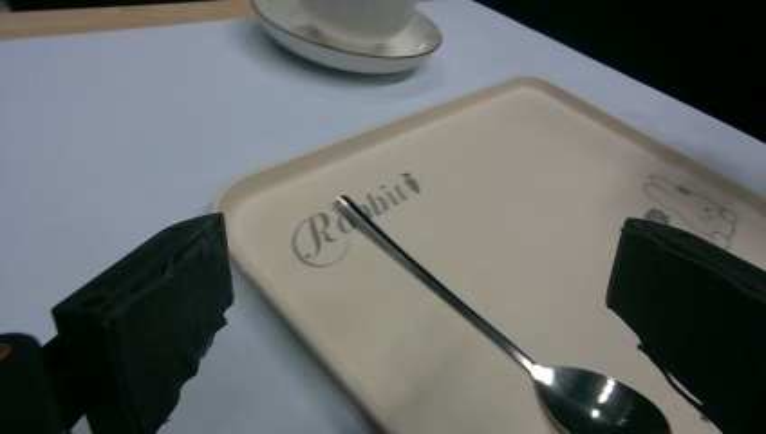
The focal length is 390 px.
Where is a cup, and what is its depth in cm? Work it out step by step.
Pixel: (354, 22)
Edges: (313, 23), (407, 23)
Size in pixels = 407 − 313 = 94 px
Real size ≈ 8.3 cm
Distance = focal length × real size ÷ size in pixels = 390 × 8.3 ÷ 94 = 34.4 cm
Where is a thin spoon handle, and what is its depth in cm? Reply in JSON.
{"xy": [349, 210], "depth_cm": 22.3}
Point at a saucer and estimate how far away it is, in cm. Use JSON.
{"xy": [336, 56], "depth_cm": 31.5}
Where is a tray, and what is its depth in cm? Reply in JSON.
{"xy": [501, 179], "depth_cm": 28.3}
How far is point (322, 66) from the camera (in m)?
0.352
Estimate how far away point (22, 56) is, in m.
0.261
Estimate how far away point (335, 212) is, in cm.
21.9
